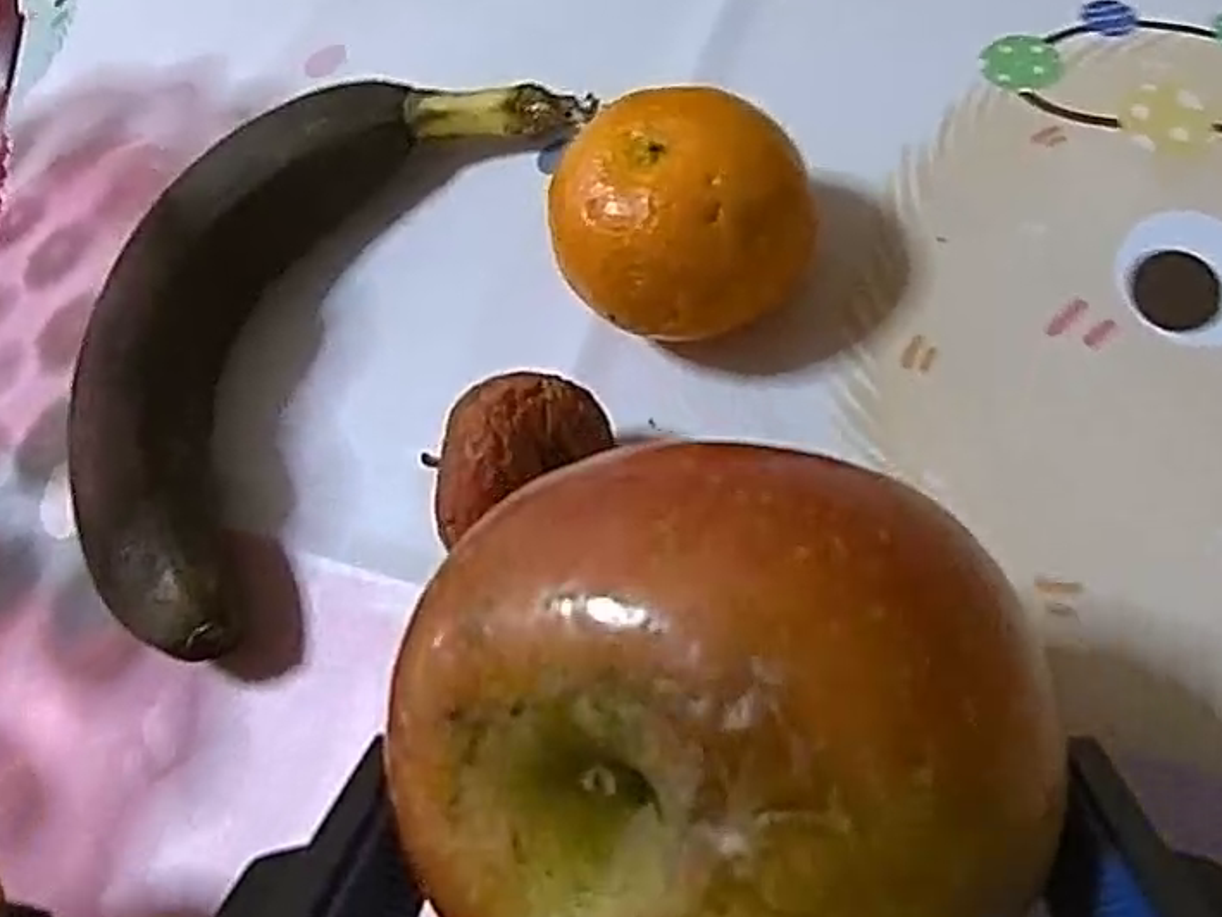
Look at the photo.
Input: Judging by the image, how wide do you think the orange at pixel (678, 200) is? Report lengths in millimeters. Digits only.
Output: 45
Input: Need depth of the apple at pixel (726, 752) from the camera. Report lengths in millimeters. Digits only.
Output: 83
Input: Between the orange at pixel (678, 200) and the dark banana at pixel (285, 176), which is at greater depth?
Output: dark banana
